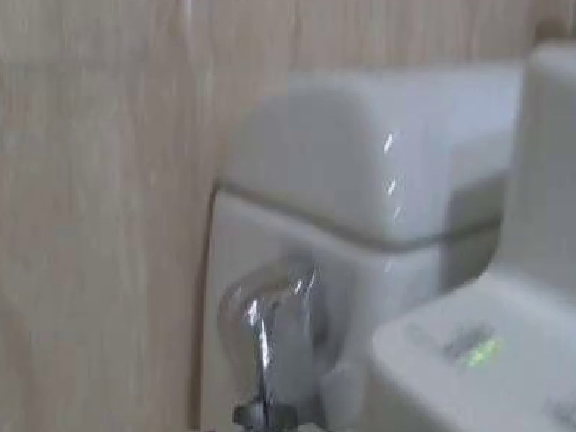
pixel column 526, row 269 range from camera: 211 millimeters
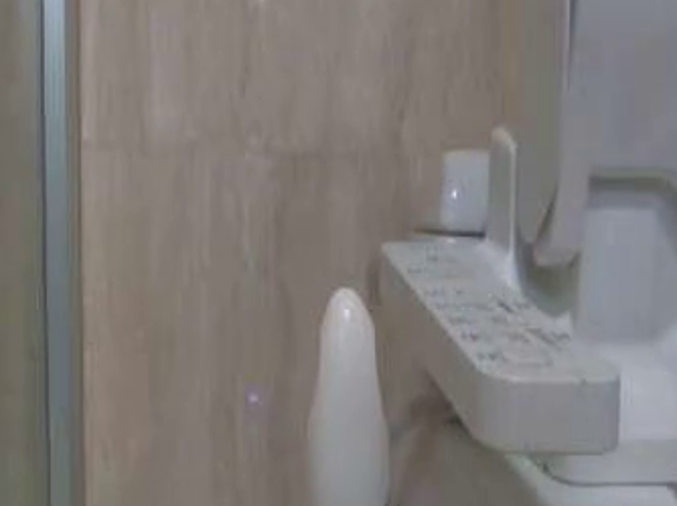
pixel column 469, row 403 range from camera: 303 millimeters
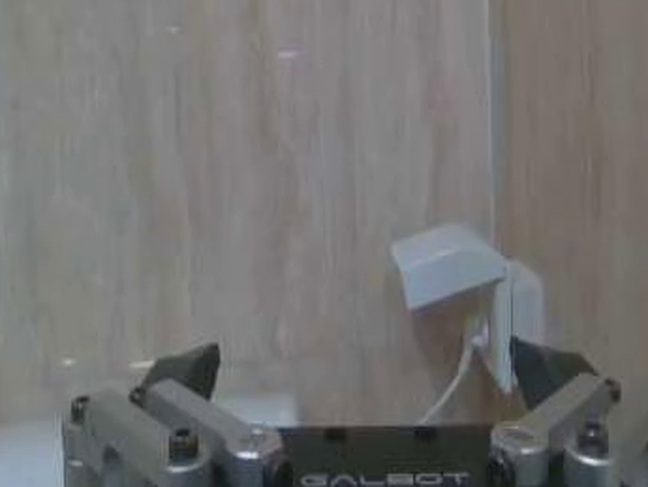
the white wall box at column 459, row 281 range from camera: 642 millimeters
